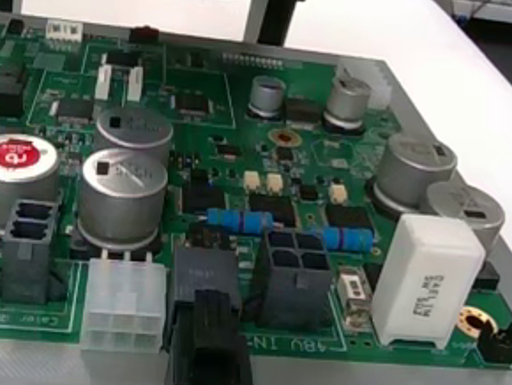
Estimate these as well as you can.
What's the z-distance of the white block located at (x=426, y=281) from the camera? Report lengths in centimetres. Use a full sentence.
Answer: Relative to the camera, the white block located at (x=426, y=281) sits at a depth of 12.7 cm.
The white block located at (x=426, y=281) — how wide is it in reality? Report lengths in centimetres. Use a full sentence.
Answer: The white block located at (x=426, y=281) is roughly 1.6 cm across.
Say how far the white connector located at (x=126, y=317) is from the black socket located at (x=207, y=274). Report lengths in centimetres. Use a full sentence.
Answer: Measured point to point, the white connector located at (x=126, y=317) and the black socket located at (x=207, y=274) are 1.7 cm apart.
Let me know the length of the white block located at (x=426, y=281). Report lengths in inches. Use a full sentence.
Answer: The true length of the white block located at (x=426, y=281), not its pixel size, is 1.0 in.
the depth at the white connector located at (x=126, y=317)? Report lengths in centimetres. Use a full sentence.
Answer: Looking through the camera, the white connector located at (x=126, y=317) is about 12.0 cm away.
